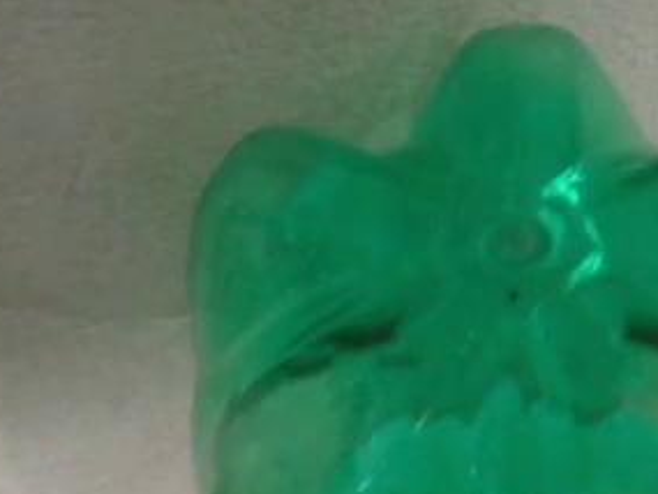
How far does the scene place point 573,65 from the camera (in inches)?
3.64

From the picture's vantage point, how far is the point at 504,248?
0.068 metres

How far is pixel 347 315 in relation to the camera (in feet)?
0.227

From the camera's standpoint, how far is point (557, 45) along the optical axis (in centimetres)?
9.3

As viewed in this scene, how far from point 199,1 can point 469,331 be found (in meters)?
0.039

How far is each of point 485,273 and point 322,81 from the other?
0.033 metres

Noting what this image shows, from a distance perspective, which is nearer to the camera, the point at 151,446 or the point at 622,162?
the point at 622,162

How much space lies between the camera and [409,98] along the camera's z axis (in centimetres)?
9.7

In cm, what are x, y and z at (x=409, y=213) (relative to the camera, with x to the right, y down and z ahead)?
(0.7, -0.3, 7.2)

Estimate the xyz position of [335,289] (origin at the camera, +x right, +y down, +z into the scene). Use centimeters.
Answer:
(0.1, 0.3, 7.1)

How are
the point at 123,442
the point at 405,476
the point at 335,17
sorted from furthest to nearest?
the point at 123,442 > the point at 335,17 > the point at 405,476

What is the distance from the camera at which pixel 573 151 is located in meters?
0.071

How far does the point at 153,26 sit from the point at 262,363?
32 millimetres

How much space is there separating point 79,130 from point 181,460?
0.057m

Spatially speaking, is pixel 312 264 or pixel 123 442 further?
pixel 123 442

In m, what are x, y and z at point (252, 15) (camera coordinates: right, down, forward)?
(-0.007, -0.021, 0.084)

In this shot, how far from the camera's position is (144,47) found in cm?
8.3

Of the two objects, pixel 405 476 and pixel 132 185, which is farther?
pixel 132 185

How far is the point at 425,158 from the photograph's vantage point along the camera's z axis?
7.6 centimetres

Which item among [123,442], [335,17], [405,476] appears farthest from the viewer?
[123,442]

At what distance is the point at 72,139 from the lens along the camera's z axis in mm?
87

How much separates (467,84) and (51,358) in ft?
0.189
